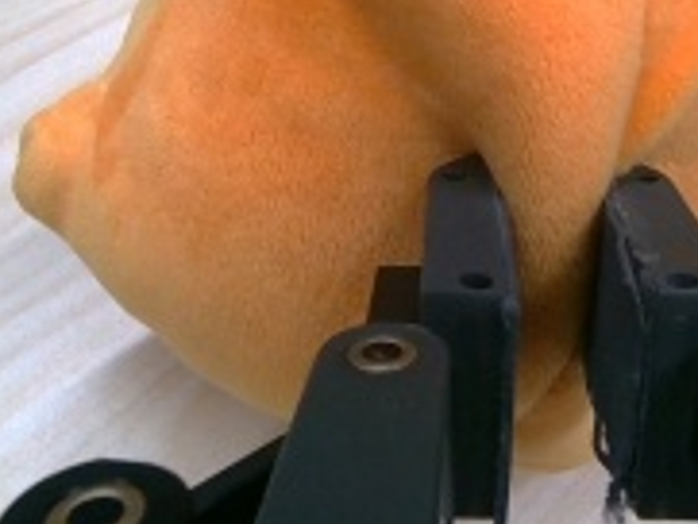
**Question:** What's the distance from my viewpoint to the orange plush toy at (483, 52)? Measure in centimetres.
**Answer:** About 8.8 centimetres.

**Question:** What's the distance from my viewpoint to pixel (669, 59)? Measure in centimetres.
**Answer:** About 9.5 centimetres.

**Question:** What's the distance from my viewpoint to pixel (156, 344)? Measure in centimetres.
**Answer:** About 18.0 centimetres.

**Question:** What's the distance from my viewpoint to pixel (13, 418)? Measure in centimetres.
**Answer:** About 17.2 centimetres.

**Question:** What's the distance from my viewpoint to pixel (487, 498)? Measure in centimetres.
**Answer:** About 8.3 centimetres.

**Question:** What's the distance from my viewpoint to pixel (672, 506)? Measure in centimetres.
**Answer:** About 7.8 centimetres.

